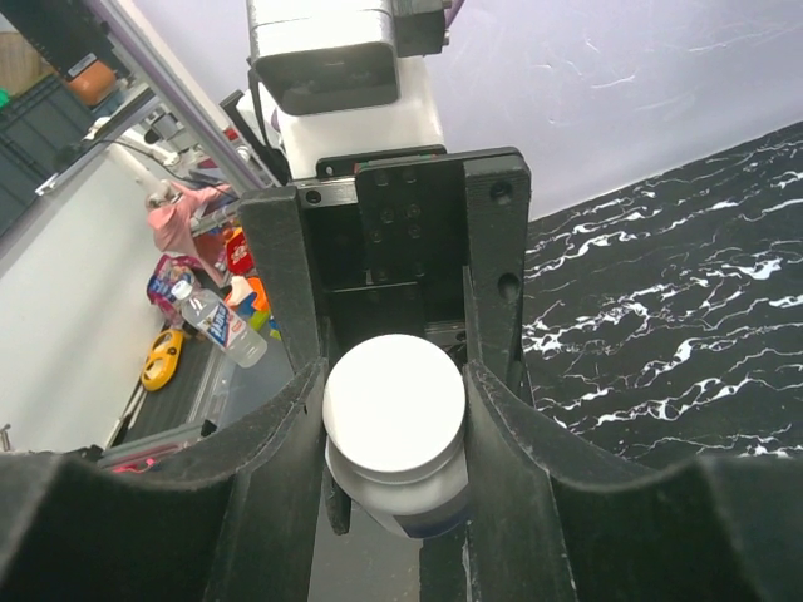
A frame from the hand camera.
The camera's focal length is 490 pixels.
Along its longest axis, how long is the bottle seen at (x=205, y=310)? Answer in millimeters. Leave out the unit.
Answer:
196
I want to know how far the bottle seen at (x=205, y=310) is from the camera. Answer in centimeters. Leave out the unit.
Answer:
83.2
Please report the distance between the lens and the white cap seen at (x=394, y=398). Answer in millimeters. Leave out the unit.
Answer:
131
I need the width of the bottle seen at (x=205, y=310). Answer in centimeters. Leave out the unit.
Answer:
5.9
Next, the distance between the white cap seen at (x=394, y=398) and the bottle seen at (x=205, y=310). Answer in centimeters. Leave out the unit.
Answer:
77.6
